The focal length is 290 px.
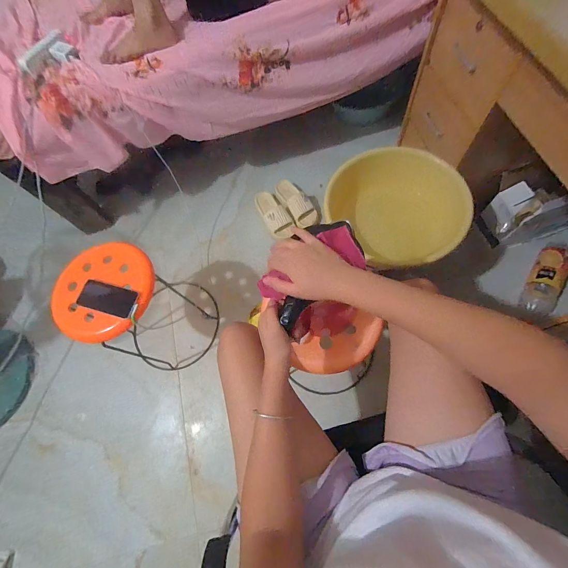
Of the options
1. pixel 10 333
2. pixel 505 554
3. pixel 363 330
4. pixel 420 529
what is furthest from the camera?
pixel 10 333

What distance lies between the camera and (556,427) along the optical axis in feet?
0.937

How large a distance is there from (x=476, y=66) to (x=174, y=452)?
1.413 m

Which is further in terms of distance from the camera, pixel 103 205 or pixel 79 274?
pixel 103 205

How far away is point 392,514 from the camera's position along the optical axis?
0.358m

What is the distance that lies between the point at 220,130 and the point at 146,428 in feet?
3.626

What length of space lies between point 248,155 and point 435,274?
96.3 centimetres

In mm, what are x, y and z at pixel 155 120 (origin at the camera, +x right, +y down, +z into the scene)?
(-426, -541, 965)

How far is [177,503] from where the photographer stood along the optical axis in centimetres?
94.8

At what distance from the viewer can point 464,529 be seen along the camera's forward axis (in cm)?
28.0

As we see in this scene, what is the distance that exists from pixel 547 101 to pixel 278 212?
2.684 feet

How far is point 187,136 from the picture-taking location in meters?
1.046

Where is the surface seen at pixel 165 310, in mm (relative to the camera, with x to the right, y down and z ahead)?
(-485, 107, 1194)

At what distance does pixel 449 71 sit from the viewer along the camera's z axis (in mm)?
791

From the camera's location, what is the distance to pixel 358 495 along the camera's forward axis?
16.93 inches

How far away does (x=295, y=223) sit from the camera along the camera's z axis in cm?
120.6

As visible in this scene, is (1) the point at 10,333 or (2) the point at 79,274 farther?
(1) the point at 10,333

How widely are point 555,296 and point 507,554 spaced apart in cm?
107.2

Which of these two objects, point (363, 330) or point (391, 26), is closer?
point (363, 330)

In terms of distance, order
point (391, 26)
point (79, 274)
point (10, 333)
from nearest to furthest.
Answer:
point (79, 274) < point (391, 26) < point (10, 333)

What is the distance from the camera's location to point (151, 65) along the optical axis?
0.880 meters

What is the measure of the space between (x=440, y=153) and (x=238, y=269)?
32.47 inches

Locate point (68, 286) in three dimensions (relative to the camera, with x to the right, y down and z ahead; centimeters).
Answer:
(-57.4, 0.6, 77.6)
